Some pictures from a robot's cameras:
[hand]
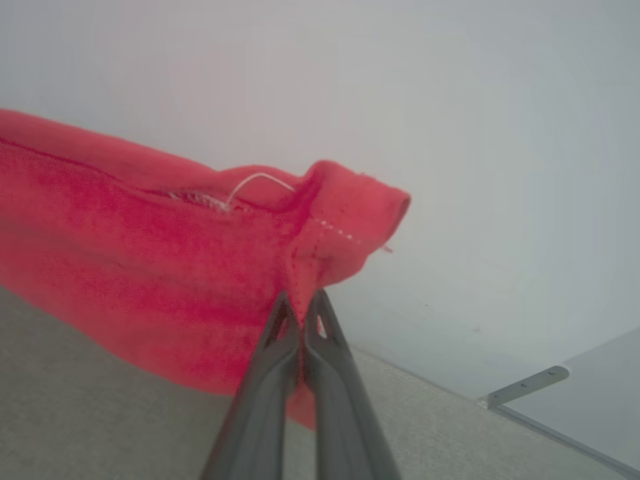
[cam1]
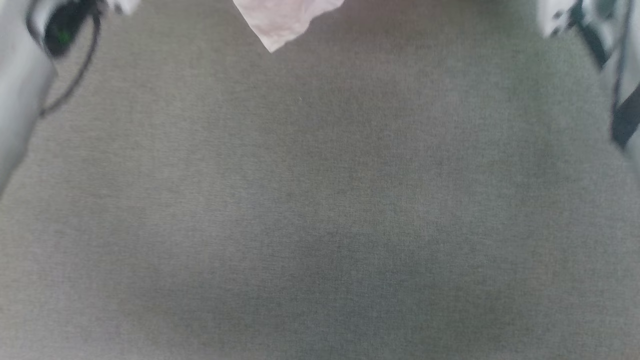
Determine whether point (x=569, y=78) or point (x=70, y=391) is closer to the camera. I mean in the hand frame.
Point (x=70, y=391)
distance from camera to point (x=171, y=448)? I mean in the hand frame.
Roughly 183 mm
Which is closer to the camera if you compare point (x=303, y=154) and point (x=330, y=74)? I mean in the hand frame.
Point (x=330, y=74)
